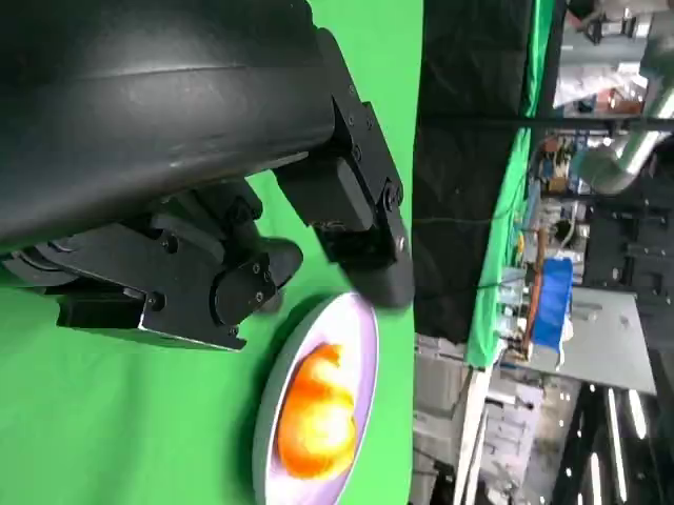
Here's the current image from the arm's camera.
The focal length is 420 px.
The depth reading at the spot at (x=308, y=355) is 320 mm.
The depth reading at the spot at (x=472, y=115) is 838 mm.
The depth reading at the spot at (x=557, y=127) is 772 mm.
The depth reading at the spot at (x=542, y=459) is 6013 mm.
